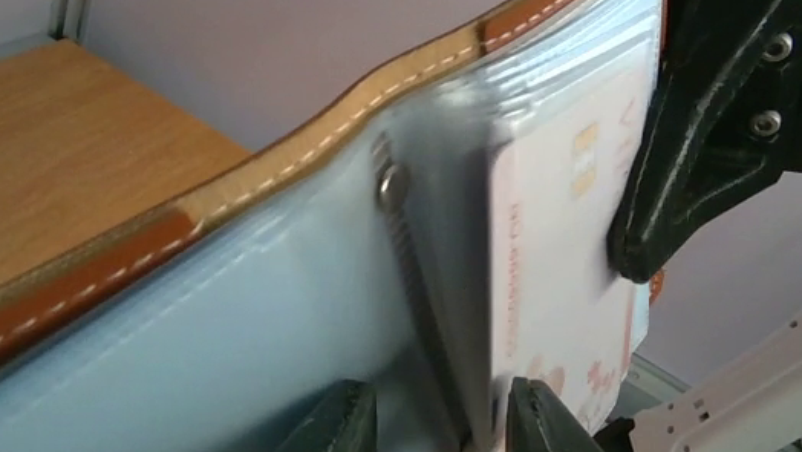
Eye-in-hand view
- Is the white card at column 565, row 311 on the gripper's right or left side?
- right
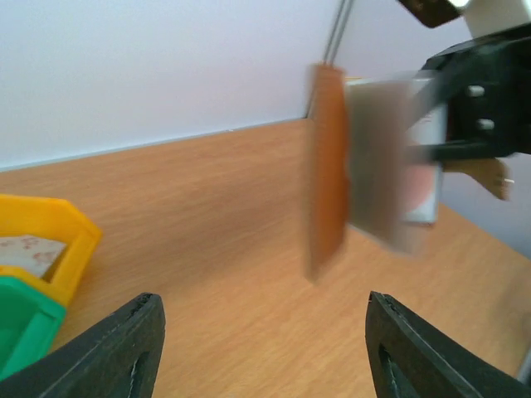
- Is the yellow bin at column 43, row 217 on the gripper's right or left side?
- left
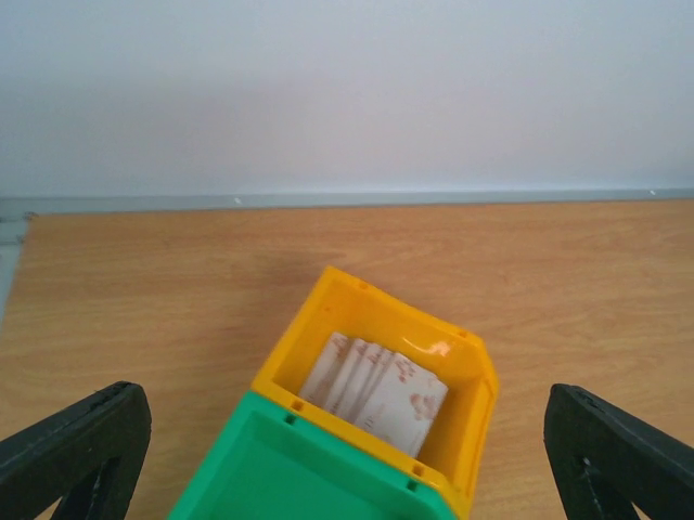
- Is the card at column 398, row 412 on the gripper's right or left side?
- right
